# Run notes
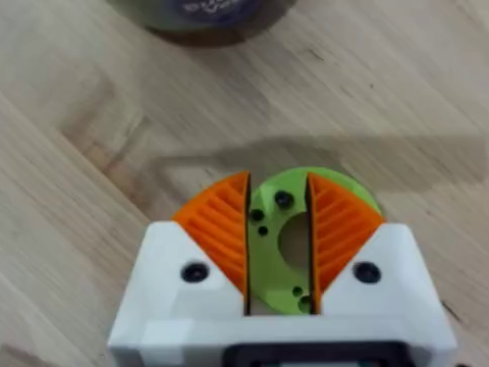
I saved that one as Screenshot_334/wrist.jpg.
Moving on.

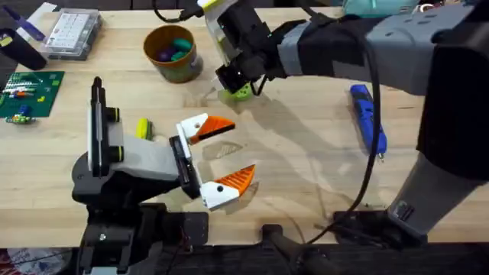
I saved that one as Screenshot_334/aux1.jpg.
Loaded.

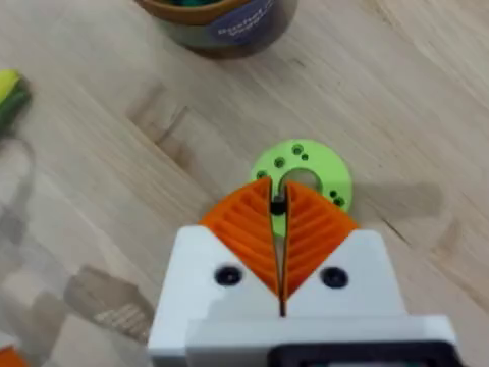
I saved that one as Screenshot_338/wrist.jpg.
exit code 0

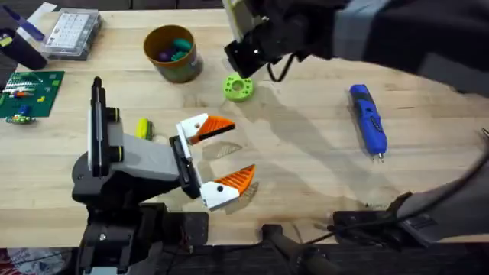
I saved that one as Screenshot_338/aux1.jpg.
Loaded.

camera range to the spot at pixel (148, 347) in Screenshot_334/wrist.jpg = 11 cm.
